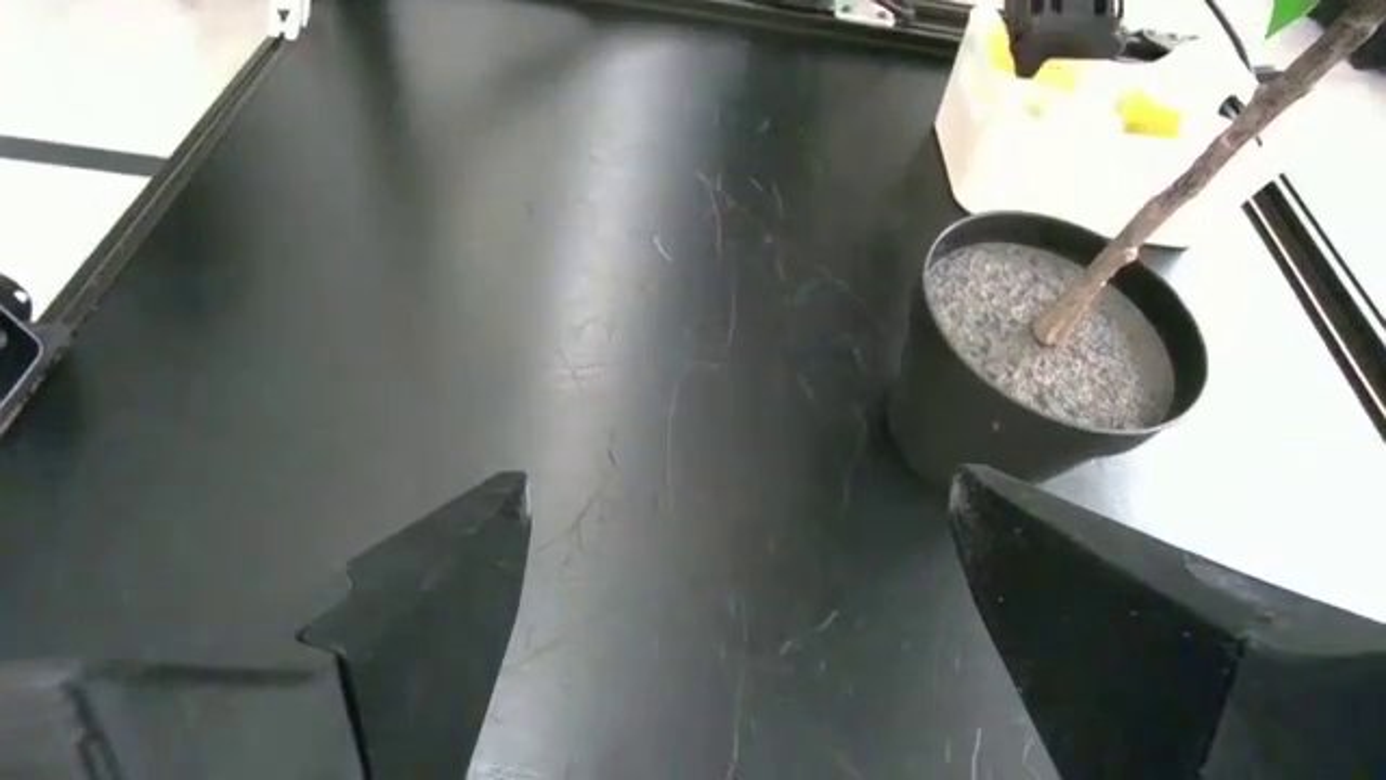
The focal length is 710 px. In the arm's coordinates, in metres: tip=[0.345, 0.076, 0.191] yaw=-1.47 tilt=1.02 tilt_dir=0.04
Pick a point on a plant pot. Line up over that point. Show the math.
Plant pot: pixel (960, 423)
Where the gripper would land: (668, 755)
Error right in the picture: about 0.113 m
Error up in the picture: about 0.113 m
Picture right, in the arm's axes = (cos(yaw), sin(yaw)) = (cos(-1.47), sin(-1.47)) = (0.101, -0.995)
Picture up, in the arm's axes = (-sin(yaw), cos(yaw)) = (0.995, 0.101)
Move = error right * picture right + error up * picture up = 0.113 * (0.101, -0.995) + 0.113 * (0.995, 0.101) = (0.124, -0.101) m
Goal = tip + move = (0.345, 0.076) + (0.124, -0.101) = (0.469, -0.025) m
Length of the move = sqrt(0.124^2 + (-0.101)^2) = 0.160 m
Lined up already (within 0.02 m)? 0.160 >= 0.02, so no
